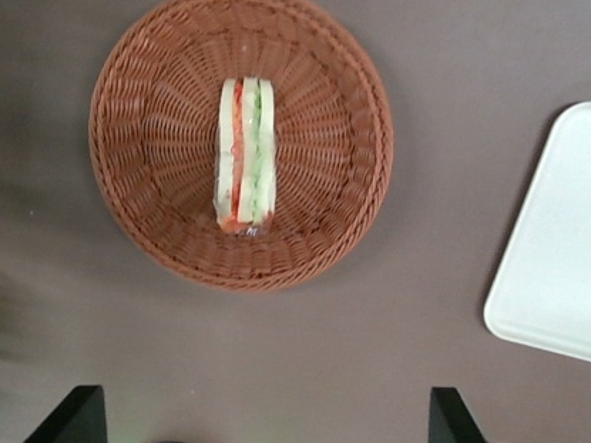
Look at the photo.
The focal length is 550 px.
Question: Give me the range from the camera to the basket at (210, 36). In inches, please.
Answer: ~21.2in.

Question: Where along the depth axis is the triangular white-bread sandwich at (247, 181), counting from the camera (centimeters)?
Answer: ~48.5cm.

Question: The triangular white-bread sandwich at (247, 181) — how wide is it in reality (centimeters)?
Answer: ~5.0cm.

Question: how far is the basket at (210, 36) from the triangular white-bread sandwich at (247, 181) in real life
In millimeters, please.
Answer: ~162mm.

